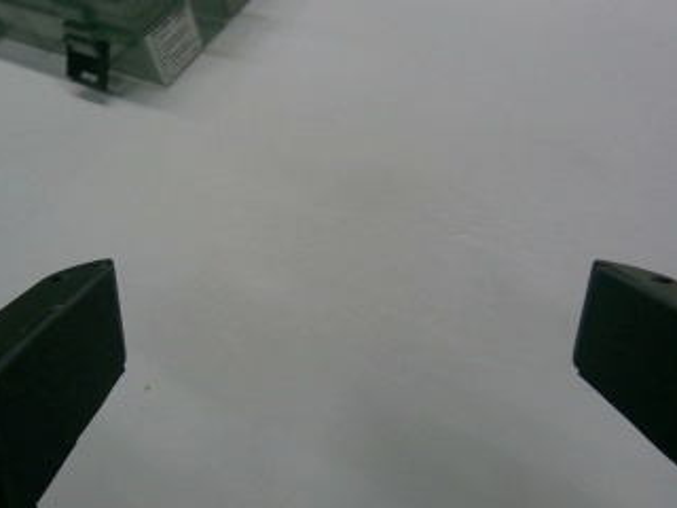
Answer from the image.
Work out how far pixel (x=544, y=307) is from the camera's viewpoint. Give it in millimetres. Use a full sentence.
The camera depth at pixel (x=544, y=307) is 170 mm.

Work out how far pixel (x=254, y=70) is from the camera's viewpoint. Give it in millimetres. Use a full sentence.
The camera depth at pixel (x=254, y=70) is 246 mm.

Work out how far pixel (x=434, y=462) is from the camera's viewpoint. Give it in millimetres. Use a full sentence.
The camera depth at pixel (x=434, y=462) is 145 mm.

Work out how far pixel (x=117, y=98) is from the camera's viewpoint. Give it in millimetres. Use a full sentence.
The camera depth at pixel (x=117, y=98) is 241 mm.

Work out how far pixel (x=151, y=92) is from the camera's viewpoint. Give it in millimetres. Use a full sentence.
The camera depth at pixel (x=151, y=92) is 242 mm.

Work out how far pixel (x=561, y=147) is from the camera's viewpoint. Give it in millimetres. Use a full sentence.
The camera depth at pixel (x=561, y=147) is 208 mm.

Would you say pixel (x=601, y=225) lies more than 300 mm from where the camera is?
no

